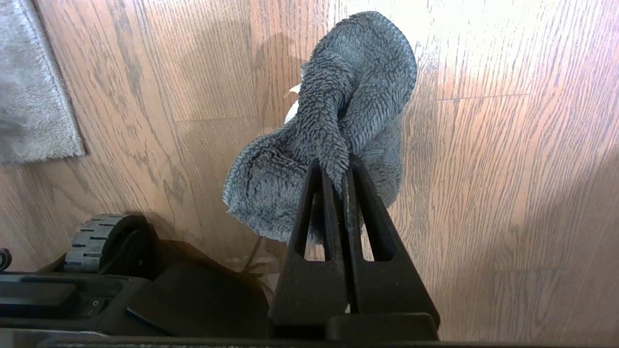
<question>Of the two, the point at <142, 157> and the point at <64, 331>, which one is farther back?</question>
<answer>the point at <142, 157></answer>
<question>What's the depth of the point at <500, 171> in this frame (mm)?</question>
<answer>459 millimeters</answer>
<question>So which is further, the point at <139, 265> or the point at <479, 42>?</question>
<answer>the point at <139, 265></answer>
<question>From this vantage point, how far off is the point at <444, 22> (mm)?</question>
<answer>381 millimeters</answer>
<question>What's the distance to the point at <187, 250> from the camera position (mm)?</question>
<answer>541 millimeters</answer>
<question>Give me the direct distance from the point at <500, 171> to the point at <444, 22>. Report lengths in mm.</question>
<answer>231 millimeters</answer>
<question>how far is the point at <139, 265> from the point at <187, 250> in real life
Report lengths in mm.</question>
<answer>79 millimeters</answer>
